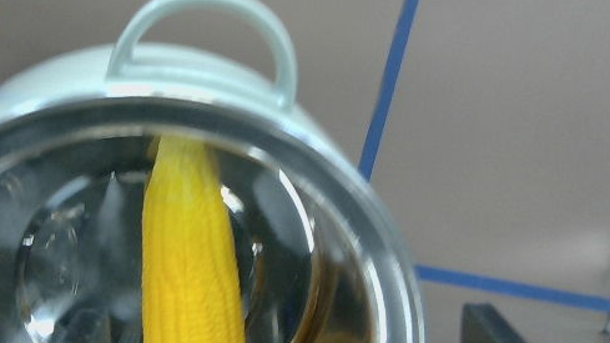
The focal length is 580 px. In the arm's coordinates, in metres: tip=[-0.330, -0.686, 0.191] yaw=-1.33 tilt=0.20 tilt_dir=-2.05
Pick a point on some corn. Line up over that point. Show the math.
Corn: at (195, 341)
Spot straight below the gripper: (226, 182)
Offset right in the picture ~ -0.018 m
Offset up in the picture ~ -0.069 m
Picture right, in the arm's axes = (cos(yaw), sin(yaw)) = (cos(-1.33), sin(-1.33)) = (0.238, -0.971)
Picture up, in the arm's axes = (-sin(yaw), cos(yaw)) = (0.971, 0.238)
Move = offset right * picture right + offset up * picture up = -0.018 * (0.238, -0.971) + (-0.069) * (0.971, 0.238) = (-0.071, 0.001) m
Target = tip + move = (-0.330, -0.686) + (-0.071, 0.001) = (-0.401, -0.685) m
Length of the move = sqrt((-0.071)**2 + 0.001**2) = 0.071 m
Lined up already (within 0.02 m)? 0.071 >= 0.02, so no
